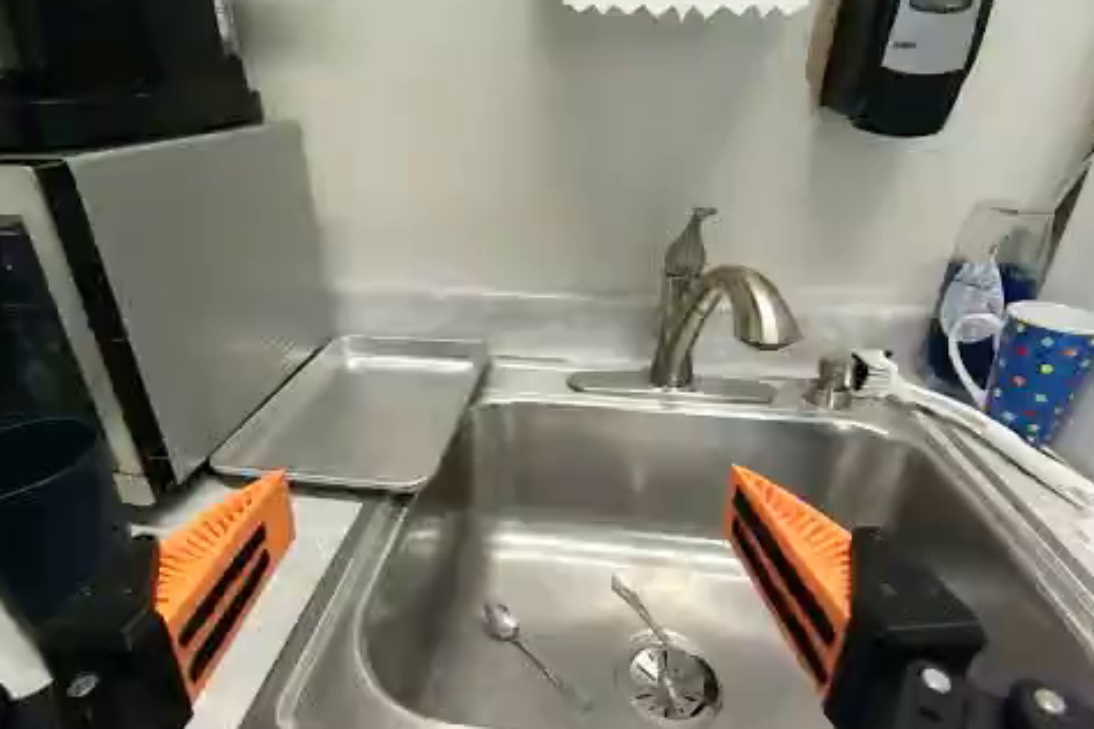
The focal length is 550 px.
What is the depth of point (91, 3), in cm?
44.5
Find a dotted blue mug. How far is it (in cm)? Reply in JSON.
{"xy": [1048, 349], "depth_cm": 54.3}
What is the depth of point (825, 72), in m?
0.624
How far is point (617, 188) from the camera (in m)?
0.721
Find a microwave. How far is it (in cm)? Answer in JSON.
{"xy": [137, 289], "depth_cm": 44.1}
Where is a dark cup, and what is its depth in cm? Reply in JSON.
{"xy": [24, 497], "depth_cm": 29.9}
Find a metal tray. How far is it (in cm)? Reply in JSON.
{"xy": [368, 418], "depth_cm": 66.5}
